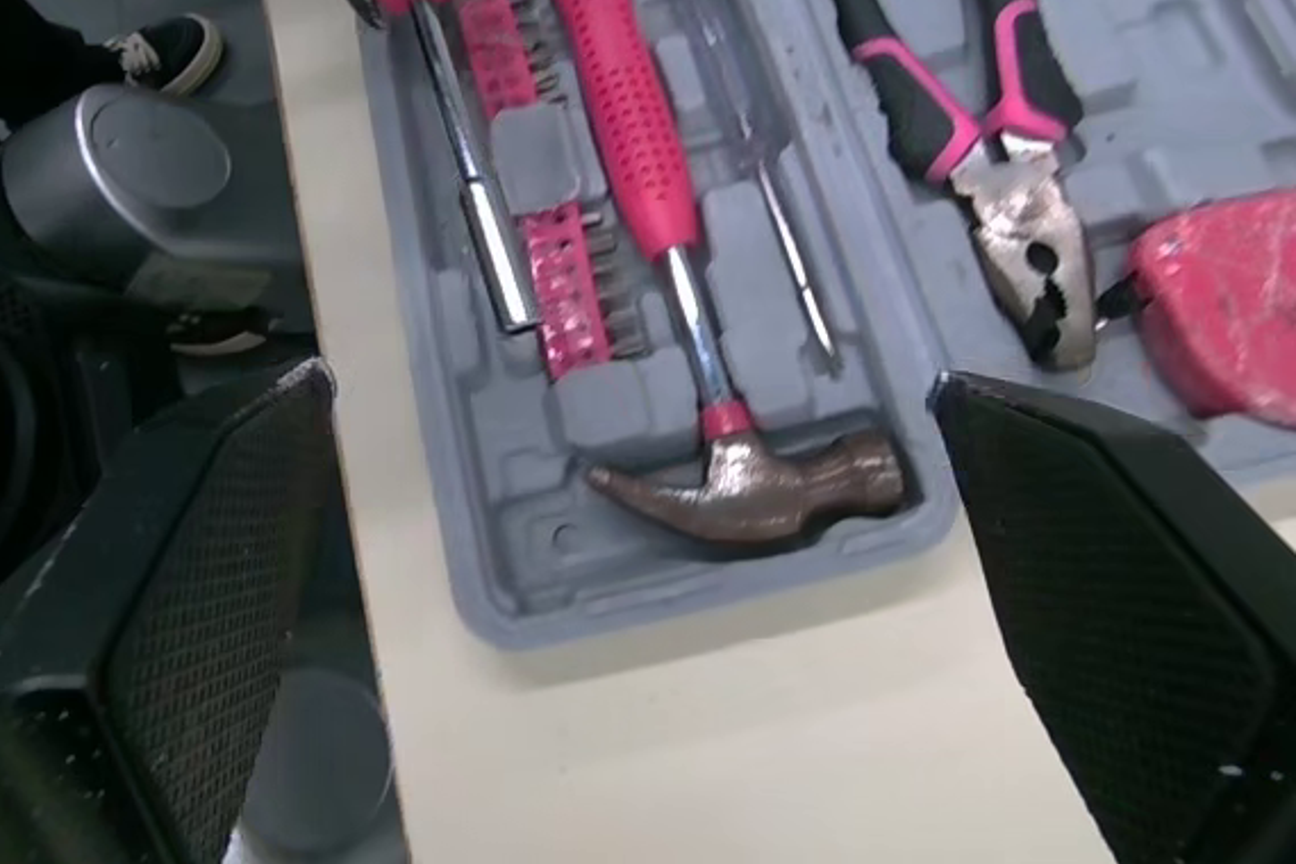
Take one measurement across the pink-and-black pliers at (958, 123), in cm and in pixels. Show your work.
Physical size ~ 4.7 cm
Endpoints: (891, 152), (1065, 78)
Size in pixels = sqrt((1065 - 891)**2 + (152 - 78)**2) = 189 px
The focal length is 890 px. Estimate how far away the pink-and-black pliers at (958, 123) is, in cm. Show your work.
Depth = focal length * physical size / size in pixels = 890 * 4.7 / 189 = 22.1 cm
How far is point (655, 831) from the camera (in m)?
0.201
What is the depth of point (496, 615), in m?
0.199
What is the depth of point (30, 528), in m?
0.269
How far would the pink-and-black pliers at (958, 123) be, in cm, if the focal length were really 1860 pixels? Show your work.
Depth = focal length * physical size / size in pixels = 1860 * 4.7 / 189 = 46.3 cm
